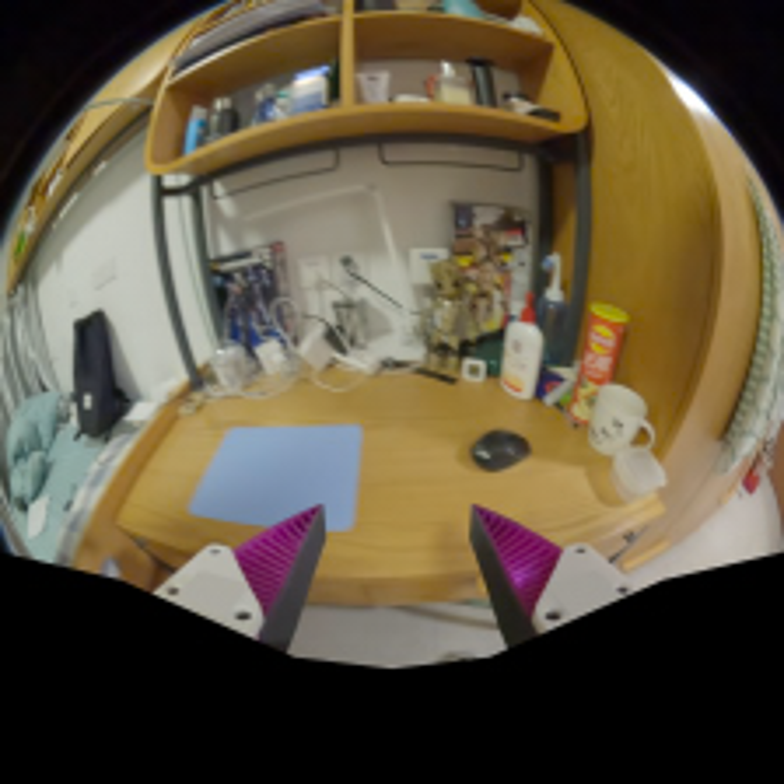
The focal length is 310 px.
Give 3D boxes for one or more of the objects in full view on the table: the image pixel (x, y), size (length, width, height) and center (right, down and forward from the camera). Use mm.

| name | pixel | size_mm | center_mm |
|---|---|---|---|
| black computer mouse | [502, 449] | [92, 47, 31] | [162, 90, 431] |

